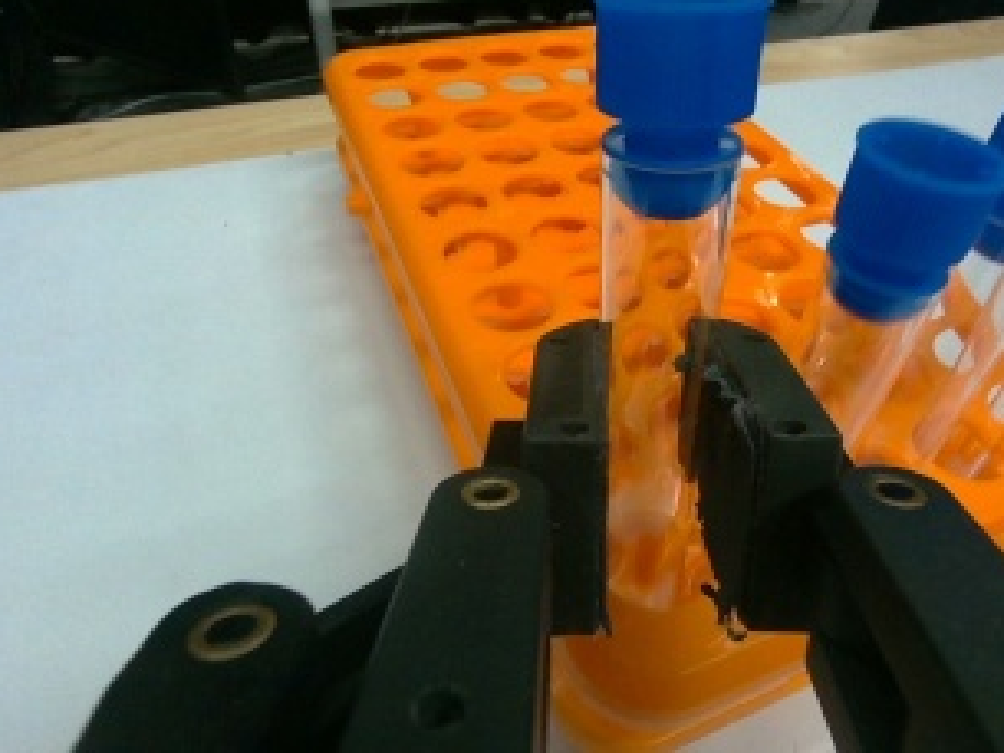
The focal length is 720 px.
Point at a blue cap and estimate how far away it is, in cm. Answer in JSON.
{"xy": [929, 179], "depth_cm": 7.3}
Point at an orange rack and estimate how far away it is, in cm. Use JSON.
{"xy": [472, 123], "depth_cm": 23.1}
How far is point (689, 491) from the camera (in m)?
0.089
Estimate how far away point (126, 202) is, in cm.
26.3
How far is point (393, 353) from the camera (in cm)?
21.5
